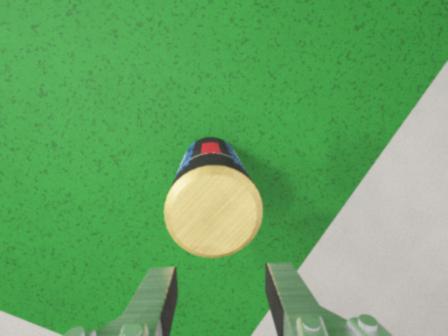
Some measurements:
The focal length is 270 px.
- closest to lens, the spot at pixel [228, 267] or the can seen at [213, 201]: the can seen at [213, 201]
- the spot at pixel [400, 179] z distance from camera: 111 centimeters
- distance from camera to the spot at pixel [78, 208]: 27 centimeters
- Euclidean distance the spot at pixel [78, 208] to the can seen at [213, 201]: 20 centimeters
